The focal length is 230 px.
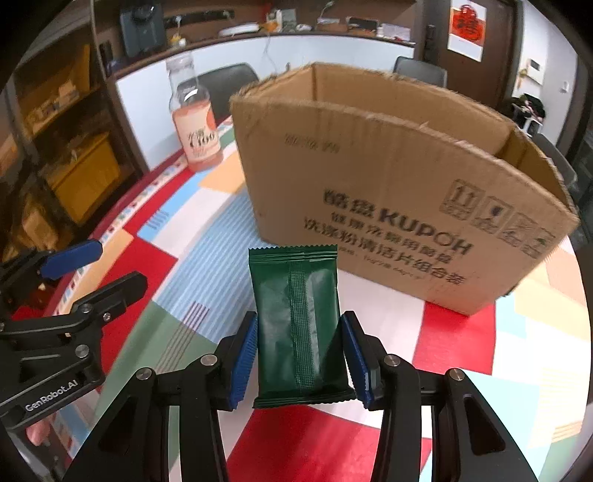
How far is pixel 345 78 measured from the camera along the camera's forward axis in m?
0.18

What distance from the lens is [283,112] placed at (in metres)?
0.10

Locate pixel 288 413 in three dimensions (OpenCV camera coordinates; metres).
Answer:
(-0.009, 0.120, 0.143)

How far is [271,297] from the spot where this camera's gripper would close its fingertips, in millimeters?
25

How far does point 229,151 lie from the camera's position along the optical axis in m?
0.36

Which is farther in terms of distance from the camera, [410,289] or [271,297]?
[410,289]

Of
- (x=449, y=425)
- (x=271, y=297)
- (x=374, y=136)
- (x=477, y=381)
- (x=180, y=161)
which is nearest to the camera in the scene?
(x=449, y=425)

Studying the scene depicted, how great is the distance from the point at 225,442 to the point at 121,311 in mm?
128

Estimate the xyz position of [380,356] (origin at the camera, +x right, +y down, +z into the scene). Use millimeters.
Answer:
(32, 40, 81)

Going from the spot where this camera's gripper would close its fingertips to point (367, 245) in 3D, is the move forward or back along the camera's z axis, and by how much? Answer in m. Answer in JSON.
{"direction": "forward", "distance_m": 0.036}

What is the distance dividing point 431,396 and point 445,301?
0.443ft

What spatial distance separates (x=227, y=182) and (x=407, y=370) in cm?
31.0

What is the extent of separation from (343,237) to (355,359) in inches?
3.99

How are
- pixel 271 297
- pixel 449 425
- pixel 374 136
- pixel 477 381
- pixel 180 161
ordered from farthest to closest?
1. pixel 180 161
2. pixel 477 381
3. pixel 271 297
4. pixel 374 136
5. pixel 449 425

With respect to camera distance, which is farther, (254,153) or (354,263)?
(354,263)

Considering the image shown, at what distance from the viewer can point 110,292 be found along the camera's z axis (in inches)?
3.43

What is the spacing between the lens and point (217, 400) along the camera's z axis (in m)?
0.06

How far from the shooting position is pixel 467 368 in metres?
0.15

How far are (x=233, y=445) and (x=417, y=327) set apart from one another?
184 millimetres

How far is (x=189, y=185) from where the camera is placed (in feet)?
1.01

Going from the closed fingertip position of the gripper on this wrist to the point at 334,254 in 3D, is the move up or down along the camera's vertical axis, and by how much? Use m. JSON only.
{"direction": "up", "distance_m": 0.037}

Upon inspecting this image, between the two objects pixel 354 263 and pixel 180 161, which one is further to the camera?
pixel 180 161

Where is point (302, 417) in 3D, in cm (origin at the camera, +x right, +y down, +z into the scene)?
(0.2, 12.2, 14.1)

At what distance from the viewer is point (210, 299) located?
0.20 meters

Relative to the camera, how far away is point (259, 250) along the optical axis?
127 millimetres

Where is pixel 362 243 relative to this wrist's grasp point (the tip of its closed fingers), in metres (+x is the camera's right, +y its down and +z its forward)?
(0.045, -0.045, 0.036)

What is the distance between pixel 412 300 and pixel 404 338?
3.8cm
